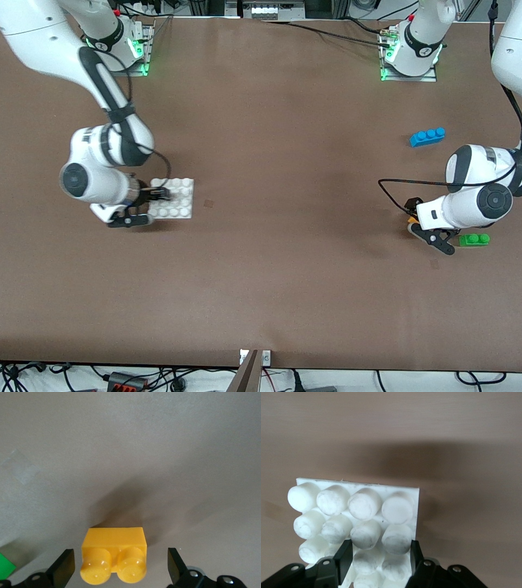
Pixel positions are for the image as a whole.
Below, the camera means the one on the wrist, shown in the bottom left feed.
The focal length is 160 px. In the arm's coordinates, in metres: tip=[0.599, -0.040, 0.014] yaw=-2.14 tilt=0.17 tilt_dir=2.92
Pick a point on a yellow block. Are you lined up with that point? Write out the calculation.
Yellow block: pixel (114, 549)
Where the gripper would land: (121, 551)
Error right in the image ≈ -0.006 m
Error up in the image ≈ 0.010 m
Image right, in the arm's axes = (cos(yaw), sin(yaw)) = (cos(-2.14), sin(-2.14)) = (-0.539, -0.842)
Image up, in the arm's axes = (-sin(yaw), cos(yaw)) = (0.842, -0.539)
Move = error right × image right + error up × image up = -0.006 × (-0.539, -0.842) + 0.010 × (0.842, -0.539) = (0.012, 0.000) m
Target = tip + move = (0.599, -0.040) + (0.012, 0.000) = (0.611, -0.040) m
Distance to move = √(0.012² + 0.000²) = 0.012 m
Lined up (within 0.02 m)? 0.012 < 0.02, so yes
